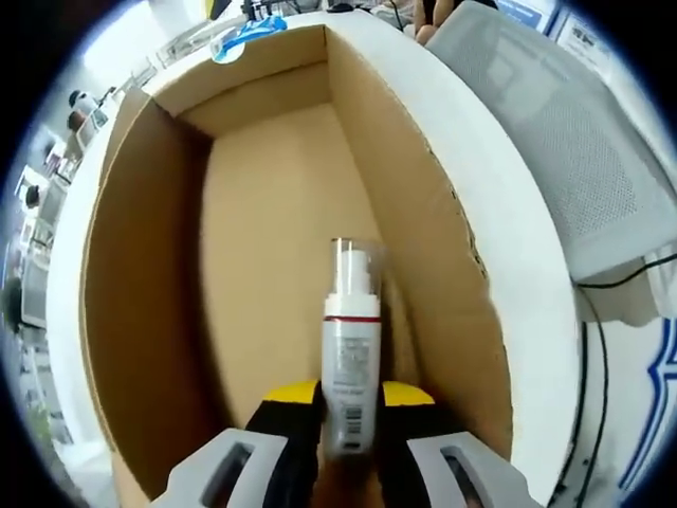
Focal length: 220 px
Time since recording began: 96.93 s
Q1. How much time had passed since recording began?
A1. 96.93 s

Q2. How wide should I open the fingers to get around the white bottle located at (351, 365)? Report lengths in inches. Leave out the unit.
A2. 1.0

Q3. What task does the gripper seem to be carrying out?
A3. Handling a bottle in a box

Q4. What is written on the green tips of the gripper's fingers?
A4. The tips of the gripper's fingers are yellow, not green.

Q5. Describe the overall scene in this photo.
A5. A gripper with black and yellow fingers holds a pump bottle with a clear cap over an open cardboard box. The box rests on a white surface, with a grey mesh object and dark cables to the right. A busy, brightly lit room is visible in the background on the left.

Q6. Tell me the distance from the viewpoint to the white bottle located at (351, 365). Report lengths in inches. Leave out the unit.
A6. 3.6

